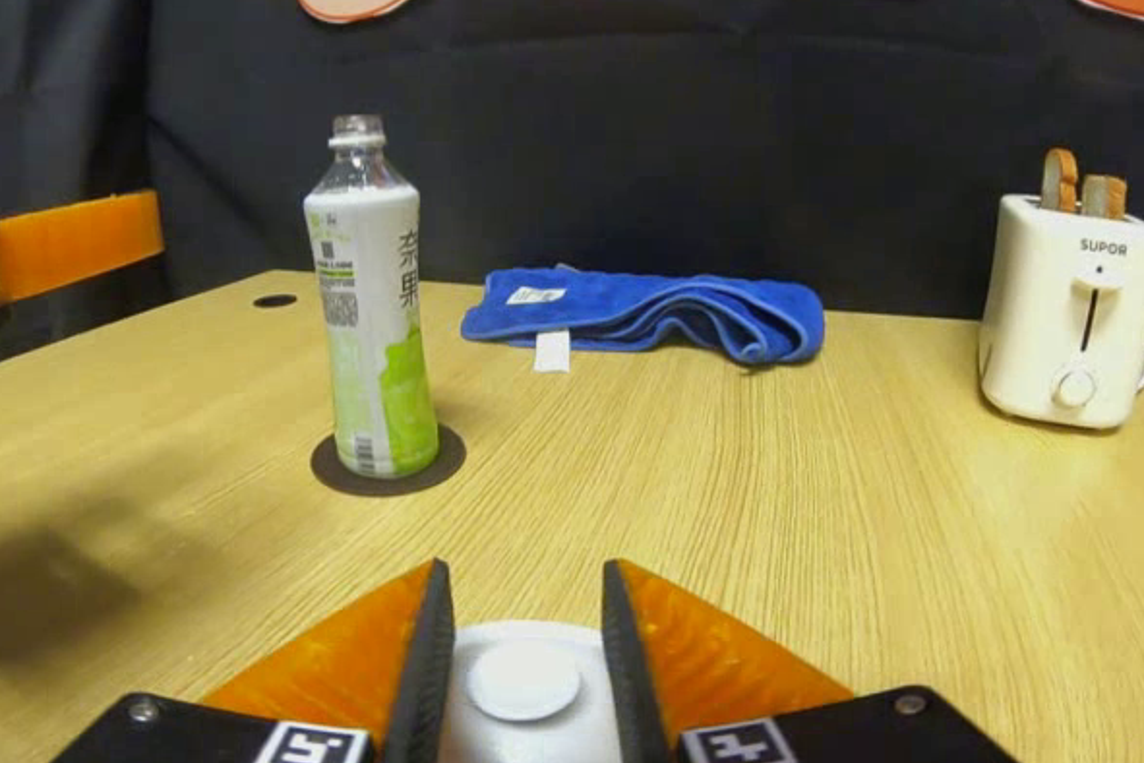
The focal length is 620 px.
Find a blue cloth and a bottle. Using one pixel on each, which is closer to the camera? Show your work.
Blue cloth: at (750, 320), depth ≈ 43.3 cm
Bottle: at (362, 204), depth ≈ 27.2 cm
Depths: 27.2 < 43.3
Closer: bottle
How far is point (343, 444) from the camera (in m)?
0.316
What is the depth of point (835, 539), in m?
0.225
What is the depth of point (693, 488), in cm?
28.3
